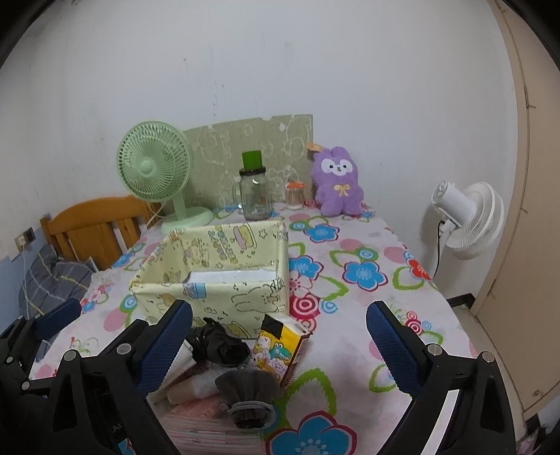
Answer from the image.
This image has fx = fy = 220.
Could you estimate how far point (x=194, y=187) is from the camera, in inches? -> Depth: 27.8in.
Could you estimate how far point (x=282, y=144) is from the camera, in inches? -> Depth: 25.6in.
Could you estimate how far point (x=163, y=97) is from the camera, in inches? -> Depth: 22.2in.
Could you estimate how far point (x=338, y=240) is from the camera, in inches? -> Depth: 18.3in.
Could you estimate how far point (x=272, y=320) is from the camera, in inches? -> Depth: 8.1in.
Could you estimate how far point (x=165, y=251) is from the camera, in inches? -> Depth: 12.3in.
